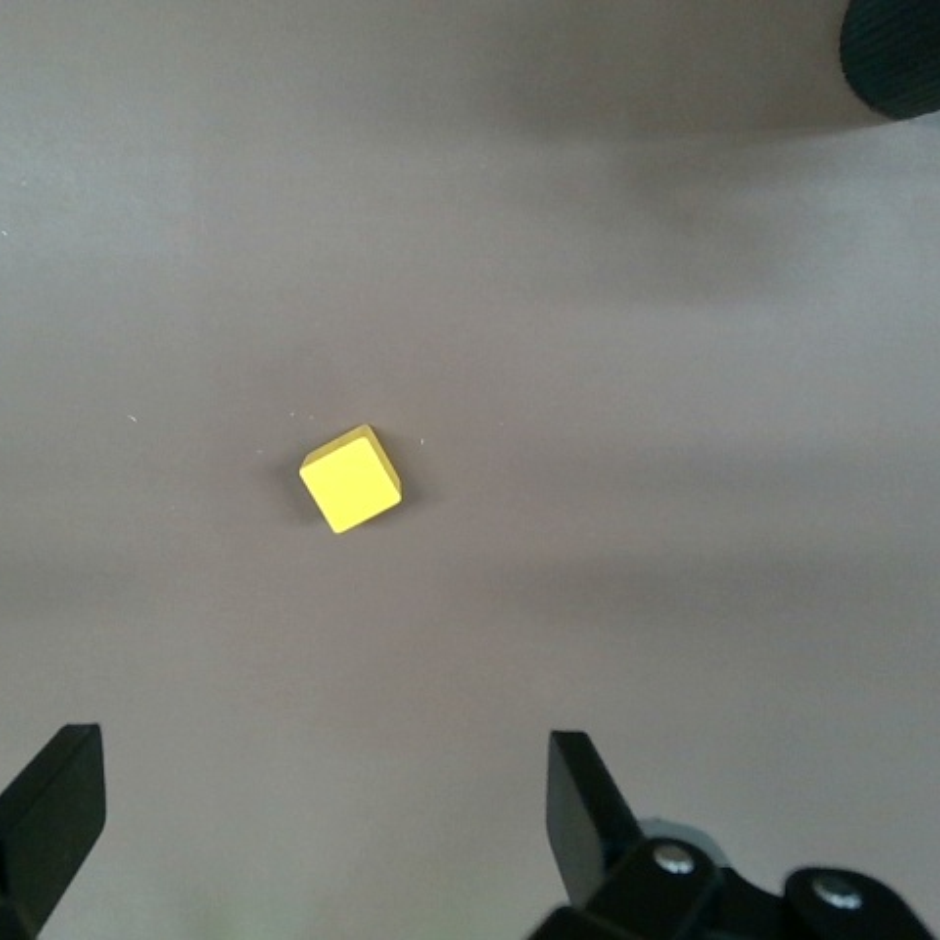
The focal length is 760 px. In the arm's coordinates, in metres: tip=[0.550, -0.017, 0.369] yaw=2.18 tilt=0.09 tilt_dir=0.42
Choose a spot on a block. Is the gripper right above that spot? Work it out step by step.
Block: at (349, 478)
Going straight down, the gripper lands at: (368, 465)
Error right in the image ≈ -0.013 m
Error up in the image ≈ -0.008 m
Image right, in the arm's axes = (cos(yaw), sin(yaw)) = (cos(2.18), sin(2.18)) = (-0.572, 0.820)
Image up, in the arm's axes = (-sin(yaw), cos(yaw)) = (-0.820, -0.572)
Move = error right × image right + error up × image up = -0.013 × (-0.572, 0.820) + (-0.008) × (-0.820, -0.572) = (0.014, -0.006) m
New position = tip + move = (0.550, -0.017) + (0.014, -0.006) = (0.564, -0.023) m
Distance to move = √(0.014² + (-0.006)²) = 0.015 m
Lined up (within 0.02 m)? 0.015 < 0.02, so yes
